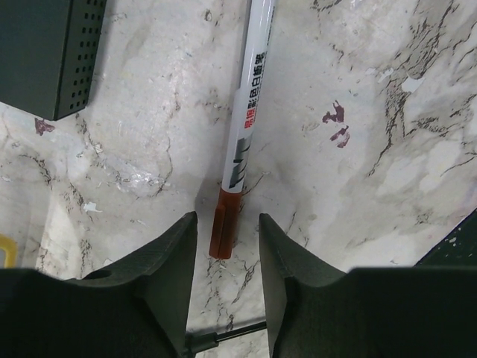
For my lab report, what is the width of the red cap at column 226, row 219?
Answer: 12 mm
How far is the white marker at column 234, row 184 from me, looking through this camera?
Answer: 139 mm
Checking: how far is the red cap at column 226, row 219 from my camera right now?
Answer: 147 mm
